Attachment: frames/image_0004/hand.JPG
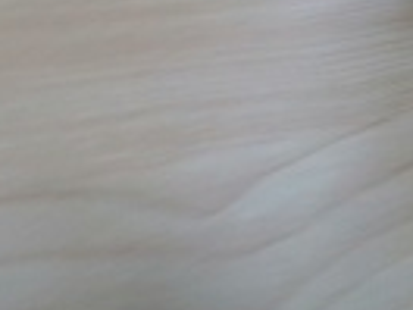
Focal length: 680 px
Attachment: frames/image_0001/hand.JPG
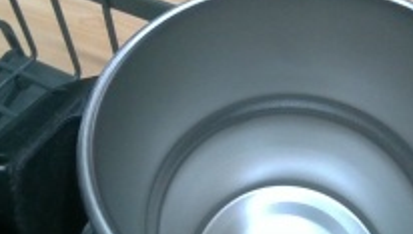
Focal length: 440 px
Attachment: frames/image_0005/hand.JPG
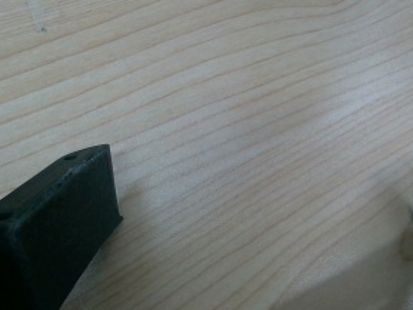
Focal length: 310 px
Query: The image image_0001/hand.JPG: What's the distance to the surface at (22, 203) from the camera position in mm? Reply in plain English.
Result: Along the camera's viewing axis, the surface at (22, 203) is 64 mm out.
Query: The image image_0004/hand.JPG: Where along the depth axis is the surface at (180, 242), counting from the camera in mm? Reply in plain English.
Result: The z-distance from the camera to the surface at (180, 242) is 146 mm.
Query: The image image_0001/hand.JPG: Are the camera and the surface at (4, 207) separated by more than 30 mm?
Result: Yes.
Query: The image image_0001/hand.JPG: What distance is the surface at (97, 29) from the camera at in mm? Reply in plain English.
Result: Measured from the camera, the surface at (97, 29) is 301 mm away.
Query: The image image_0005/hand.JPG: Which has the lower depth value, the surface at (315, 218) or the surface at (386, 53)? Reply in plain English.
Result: In the comparison between the surface at (315, 218) and the surface at (386, 53), the closer to the camera is the surface at (315, 218).
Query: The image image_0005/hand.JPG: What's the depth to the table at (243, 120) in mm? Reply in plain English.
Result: Looking through the camera, the table at (243, 120) is about 109 mm away.
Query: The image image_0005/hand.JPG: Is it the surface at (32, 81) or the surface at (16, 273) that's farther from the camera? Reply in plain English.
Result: Comparing how far the surface at (32, 81) and the surface at (16, 273) are from the camera, the farther is the surface at (32, 81).
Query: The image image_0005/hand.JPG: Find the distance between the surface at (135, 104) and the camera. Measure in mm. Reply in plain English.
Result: In camera coordinates, the surface at (135, 104) has a depth of 115 mm.
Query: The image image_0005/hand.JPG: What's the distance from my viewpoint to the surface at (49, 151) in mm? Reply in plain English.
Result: From the lens, the surface at (49, 151) is about 110 mm away.
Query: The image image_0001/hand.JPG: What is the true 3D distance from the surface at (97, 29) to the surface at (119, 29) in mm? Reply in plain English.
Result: The direct distance between the surface at (97, 29) and the surface at (119, 29) works out to 16 mm.
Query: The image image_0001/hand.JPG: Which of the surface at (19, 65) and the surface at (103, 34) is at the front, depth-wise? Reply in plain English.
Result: Between the surface at (19, 65) and the surface at (103, 34), the lens is nearest to the surface at (19, 65).
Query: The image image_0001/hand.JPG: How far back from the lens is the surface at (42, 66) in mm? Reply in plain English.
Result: In camera coordinates, the surface at (42, 66) has a depth of 220 mm.
